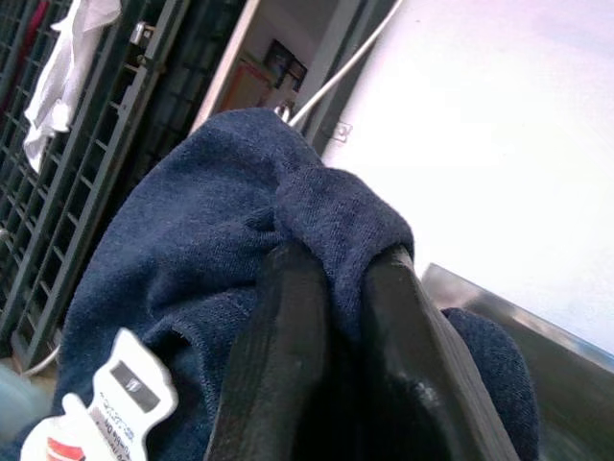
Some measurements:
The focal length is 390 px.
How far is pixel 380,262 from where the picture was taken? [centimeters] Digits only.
6.8
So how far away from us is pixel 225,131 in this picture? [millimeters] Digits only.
115
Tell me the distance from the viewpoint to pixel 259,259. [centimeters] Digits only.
9.1
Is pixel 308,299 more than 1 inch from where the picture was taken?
Yes
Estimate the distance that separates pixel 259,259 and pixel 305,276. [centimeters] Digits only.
2.7
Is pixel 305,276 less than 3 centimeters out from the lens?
No
